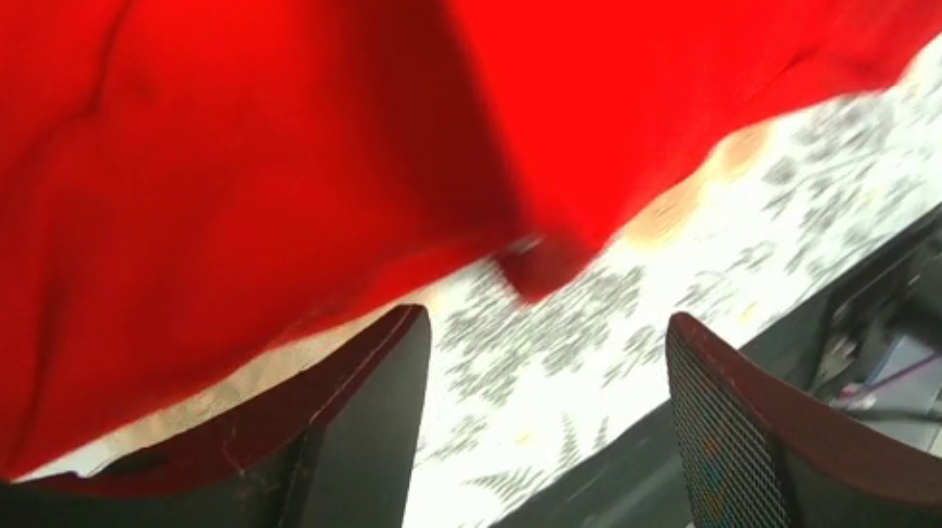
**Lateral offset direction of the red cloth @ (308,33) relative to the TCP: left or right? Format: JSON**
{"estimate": "left"}

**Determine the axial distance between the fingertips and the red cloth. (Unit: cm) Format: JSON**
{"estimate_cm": 3.0}

